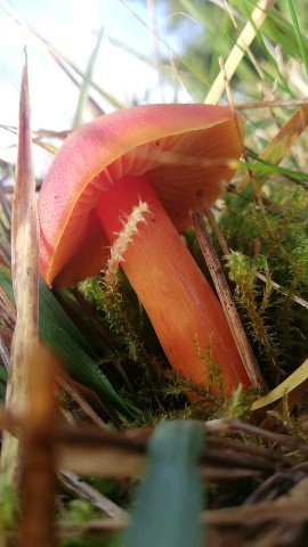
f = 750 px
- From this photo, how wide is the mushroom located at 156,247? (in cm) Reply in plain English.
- The physical width of the mushroom located at 156,247 comes out to 4.3 centimeters.
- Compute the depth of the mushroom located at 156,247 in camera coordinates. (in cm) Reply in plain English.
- From the lens, the mushroom located at 156,247 is about 16.2 centimeters away.
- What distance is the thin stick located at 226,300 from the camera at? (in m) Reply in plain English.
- Relative to the camera, the thin stick located at 226,300 sits at a depth of 0.158 meters.
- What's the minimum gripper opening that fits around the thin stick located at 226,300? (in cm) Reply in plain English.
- The thin stick located at 226,300 has a width of 0.2 centimeters.
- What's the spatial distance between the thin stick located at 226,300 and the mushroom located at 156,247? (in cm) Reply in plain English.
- The direct distance between the thin stick located at 226,300 and the mushroom located at 156,247 works out to 1.9 centimeters.
